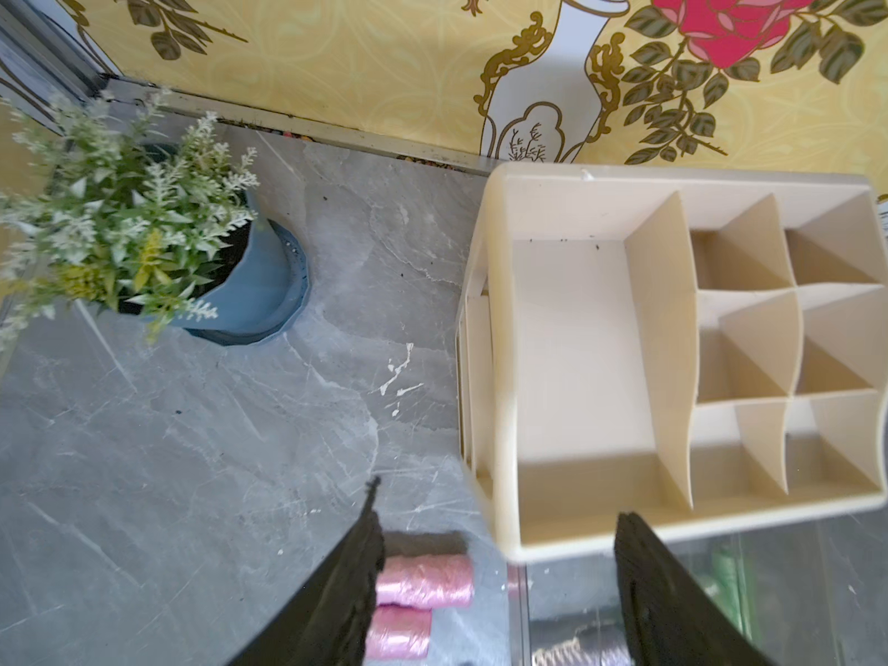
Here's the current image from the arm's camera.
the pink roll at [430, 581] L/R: Left
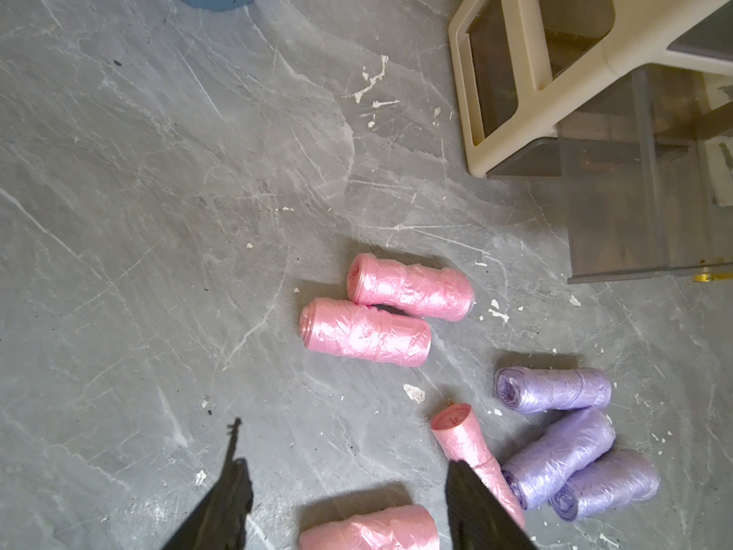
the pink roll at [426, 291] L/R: Right
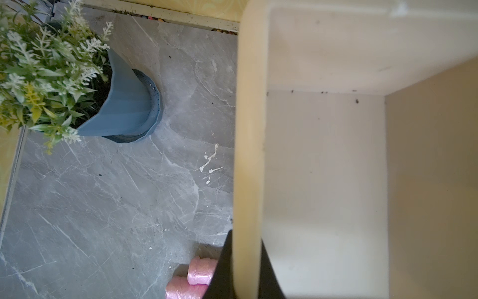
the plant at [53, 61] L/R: Left
